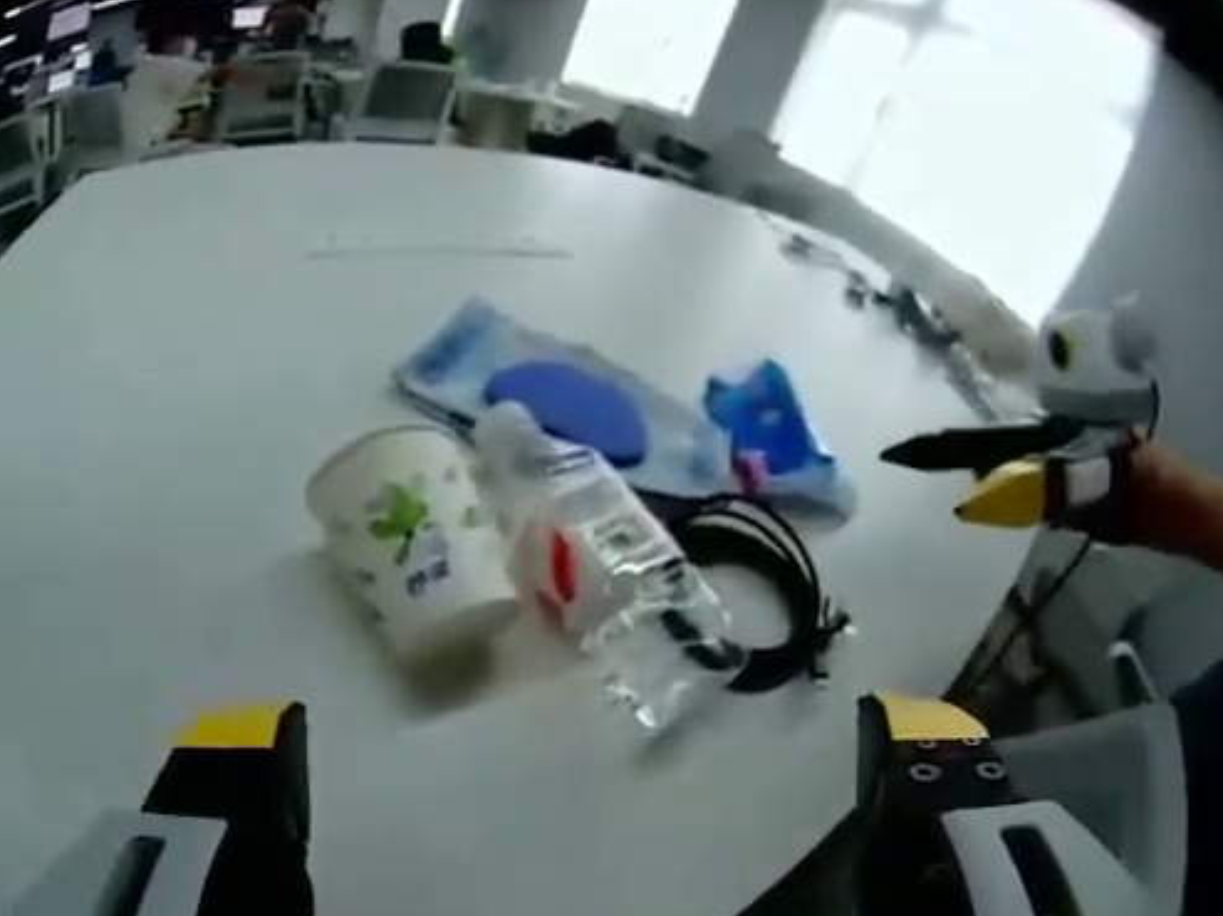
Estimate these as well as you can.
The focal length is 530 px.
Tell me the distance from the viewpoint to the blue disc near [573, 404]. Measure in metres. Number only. 0.341
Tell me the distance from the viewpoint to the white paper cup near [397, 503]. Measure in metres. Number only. 0.187
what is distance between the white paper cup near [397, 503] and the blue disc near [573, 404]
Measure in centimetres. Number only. 17.8
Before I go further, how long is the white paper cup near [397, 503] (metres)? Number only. 0.090
